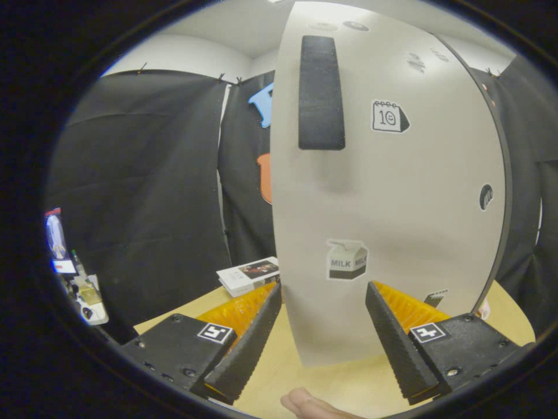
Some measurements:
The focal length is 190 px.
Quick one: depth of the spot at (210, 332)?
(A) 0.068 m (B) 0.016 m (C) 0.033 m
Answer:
A
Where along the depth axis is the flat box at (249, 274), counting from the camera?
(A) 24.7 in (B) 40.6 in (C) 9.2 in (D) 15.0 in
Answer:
A
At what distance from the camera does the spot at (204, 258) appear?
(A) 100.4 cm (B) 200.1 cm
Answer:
A
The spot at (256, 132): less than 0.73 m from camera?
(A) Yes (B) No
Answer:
B
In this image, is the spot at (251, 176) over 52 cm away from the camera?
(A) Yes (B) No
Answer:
A
